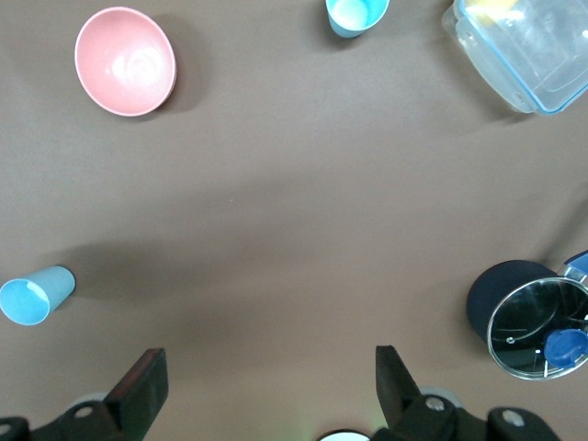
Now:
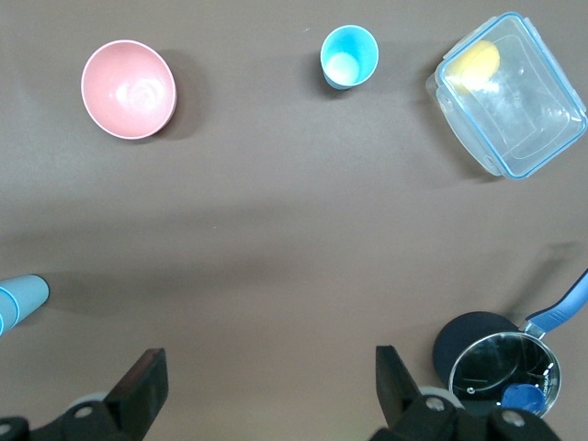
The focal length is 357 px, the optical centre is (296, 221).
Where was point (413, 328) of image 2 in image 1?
[445, 283]
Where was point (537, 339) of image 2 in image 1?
[579, 282]
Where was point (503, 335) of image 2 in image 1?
[541, 282]
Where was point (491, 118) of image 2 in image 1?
[518, 48]
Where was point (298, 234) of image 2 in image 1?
[318, 198]
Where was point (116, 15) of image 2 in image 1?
out of view
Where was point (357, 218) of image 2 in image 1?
[379, 175]
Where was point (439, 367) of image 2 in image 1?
[475, 320]
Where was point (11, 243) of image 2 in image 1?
[31, 236]
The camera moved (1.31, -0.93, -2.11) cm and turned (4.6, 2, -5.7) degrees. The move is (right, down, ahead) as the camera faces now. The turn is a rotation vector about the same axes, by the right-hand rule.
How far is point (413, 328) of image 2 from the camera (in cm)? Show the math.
Same point in image 1: (445, 283)
Lens distortion: small
Corrected for the turn = (445, 283) rotated by (-4.6, -2, 5.7) degrees = (425, 326)
Parallax in x = 425 - 413 = 12 px
Pixels from centre = 425 - 296 = 129 px
Depth = (focal length * move right - pixels from centre * move ahead) / parallax = (357 * 1.31 - 129 * (-2.11)) / 12 = (467.67 - (-272.19)) / 12 = 739.86 / 12 = 61.7 cm
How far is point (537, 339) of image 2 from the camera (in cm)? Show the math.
Same point in image 1: (579, 282)
Lens distortion: small
Corrected for the turn = (579, 282) rotated by (-4.6, -2, 5.7) degrees = (556, 337)
Parallax in x = 556 - 537 = 19 px
Pixels from centre = 556 - 296 = 260 px
Depth = (focal length * move right - pixels from centre * move ahead) / parallax = (357 * 1.31 - 260 * (-2.11)) / 19 = (467.67 - (-548.6)) / 19 = 1016.27 / 19 = 53.5 cm
